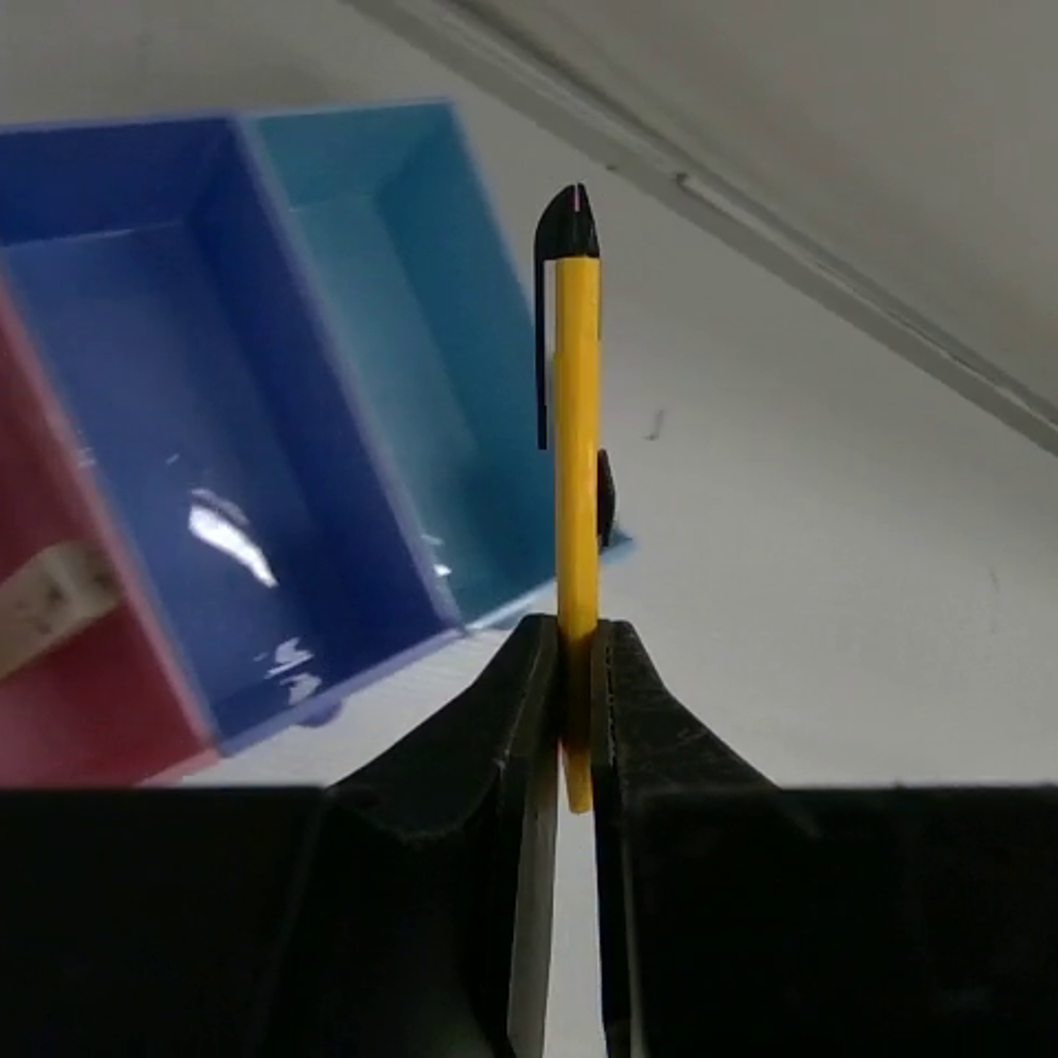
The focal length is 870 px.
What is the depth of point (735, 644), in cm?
42.8
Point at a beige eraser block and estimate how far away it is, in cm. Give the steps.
Pixel: (34, 607)
Opposite edges: (9, 578), (54, 649)
Apparent size = √((54 − 9)² + (649 − 578)²) = 84 px
True size ≈ 2.2 cm
Depth = focal length × true size / apparent size = 870 × 2.2 / 84 = 22.8 cm
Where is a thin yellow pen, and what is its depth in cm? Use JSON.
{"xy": [578, 441], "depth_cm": 11.8}
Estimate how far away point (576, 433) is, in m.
0.118
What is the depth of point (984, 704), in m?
0.548
